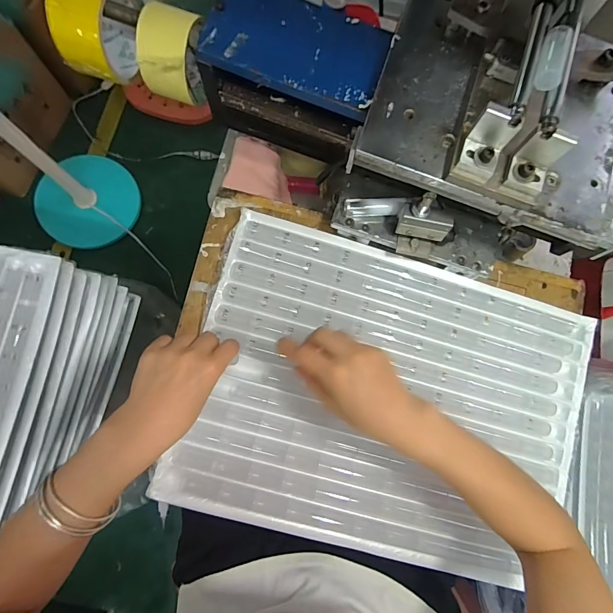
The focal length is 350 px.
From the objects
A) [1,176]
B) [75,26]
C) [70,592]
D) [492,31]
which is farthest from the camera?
[1,176]

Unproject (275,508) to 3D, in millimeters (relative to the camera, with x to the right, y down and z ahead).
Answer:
(-32, 221, 373)

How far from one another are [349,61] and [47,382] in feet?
1.827

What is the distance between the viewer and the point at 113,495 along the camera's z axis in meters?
0.279

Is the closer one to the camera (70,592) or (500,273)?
(500,273)

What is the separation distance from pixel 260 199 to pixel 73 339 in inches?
14.46

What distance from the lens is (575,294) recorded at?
445 mm

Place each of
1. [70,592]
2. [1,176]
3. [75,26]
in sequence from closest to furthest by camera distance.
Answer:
[75,26]
[70,592]
[1,176]

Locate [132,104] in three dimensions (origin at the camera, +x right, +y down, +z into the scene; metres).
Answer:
(-0.516, -0.602, 1.179)

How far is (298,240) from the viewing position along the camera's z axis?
0.430 metres

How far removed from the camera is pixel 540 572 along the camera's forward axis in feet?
0.824

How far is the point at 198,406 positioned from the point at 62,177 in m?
0.975

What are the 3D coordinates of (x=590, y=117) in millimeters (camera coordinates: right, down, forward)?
(269, -176, 329)

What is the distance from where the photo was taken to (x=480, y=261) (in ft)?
1.351

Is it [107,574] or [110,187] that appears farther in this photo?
[110,187]

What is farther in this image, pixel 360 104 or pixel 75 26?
pixel 75 26

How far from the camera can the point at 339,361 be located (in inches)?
11.82

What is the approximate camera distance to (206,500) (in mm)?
375

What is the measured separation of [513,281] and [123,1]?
557 millimetres

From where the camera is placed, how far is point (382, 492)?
0.379m

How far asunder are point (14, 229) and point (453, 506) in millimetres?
1334

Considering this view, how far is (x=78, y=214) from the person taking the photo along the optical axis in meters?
1.072

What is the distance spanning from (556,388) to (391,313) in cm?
22.4
